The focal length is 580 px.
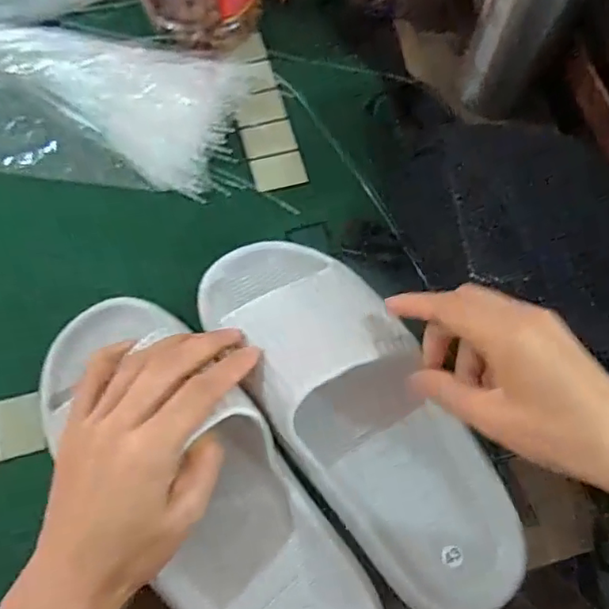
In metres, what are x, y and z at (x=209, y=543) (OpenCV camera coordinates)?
(-0.053, 0.140, 0.323)

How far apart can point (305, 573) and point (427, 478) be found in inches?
3.61

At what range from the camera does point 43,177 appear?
44.7 centimetres

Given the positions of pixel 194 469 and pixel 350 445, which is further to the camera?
pixel 350 445

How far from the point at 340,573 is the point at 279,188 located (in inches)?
10.95

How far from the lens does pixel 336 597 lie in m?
0.309

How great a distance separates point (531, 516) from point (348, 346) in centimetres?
16.3

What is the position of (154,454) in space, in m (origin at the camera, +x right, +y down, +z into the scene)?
(-0.071, 0.074, 0.277)

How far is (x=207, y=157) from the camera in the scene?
44.4 centimetres

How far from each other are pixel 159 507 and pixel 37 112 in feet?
1.091

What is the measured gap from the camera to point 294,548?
323 mm

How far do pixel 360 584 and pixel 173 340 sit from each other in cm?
17.5

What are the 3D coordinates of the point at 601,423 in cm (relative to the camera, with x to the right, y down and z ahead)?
(13.8, 5.6, 25.2)

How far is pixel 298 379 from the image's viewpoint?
317 millimetres

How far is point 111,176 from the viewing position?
1.452ft

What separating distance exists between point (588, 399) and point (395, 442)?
4.95 inches

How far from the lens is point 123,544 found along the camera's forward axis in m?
0.267

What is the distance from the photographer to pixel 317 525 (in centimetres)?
32.7

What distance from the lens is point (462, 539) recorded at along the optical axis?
1.059 ft
